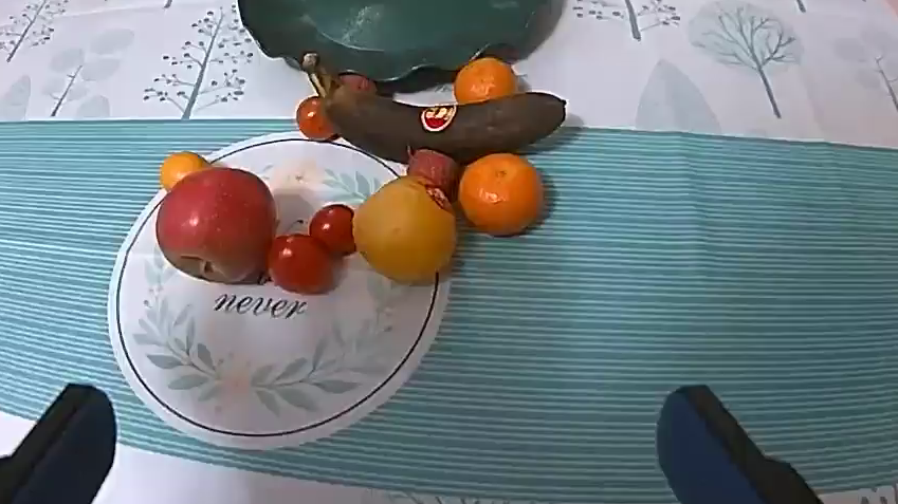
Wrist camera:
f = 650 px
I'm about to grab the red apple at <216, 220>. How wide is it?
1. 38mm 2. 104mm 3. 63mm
3
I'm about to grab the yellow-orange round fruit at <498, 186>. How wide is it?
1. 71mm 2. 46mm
2
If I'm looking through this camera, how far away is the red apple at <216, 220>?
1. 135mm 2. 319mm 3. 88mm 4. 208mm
2
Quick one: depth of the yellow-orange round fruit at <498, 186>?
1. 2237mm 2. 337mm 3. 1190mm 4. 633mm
2
